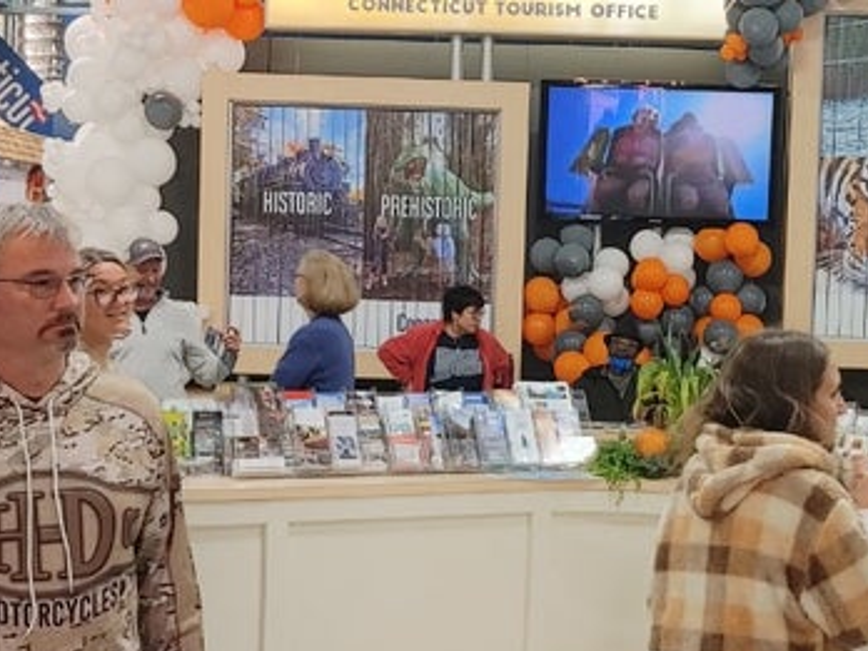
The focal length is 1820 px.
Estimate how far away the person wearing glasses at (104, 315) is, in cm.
455.5
